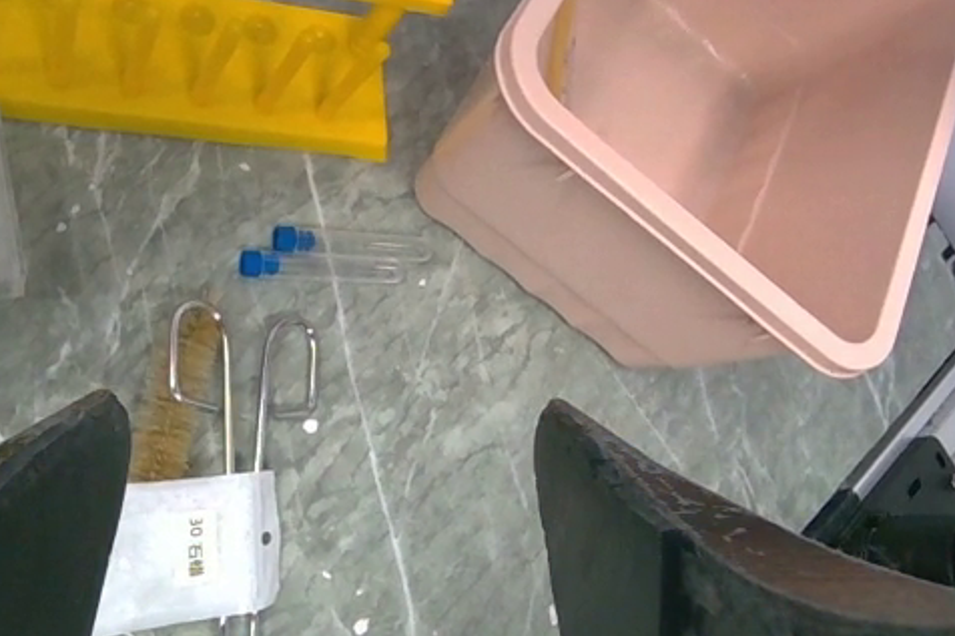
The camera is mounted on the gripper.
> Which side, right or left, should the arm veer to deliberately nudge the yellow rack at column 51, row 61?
left
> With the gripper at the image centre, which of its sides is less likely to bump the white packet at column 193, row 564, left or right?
right
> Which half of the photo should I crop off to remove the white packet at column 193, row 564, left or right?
left
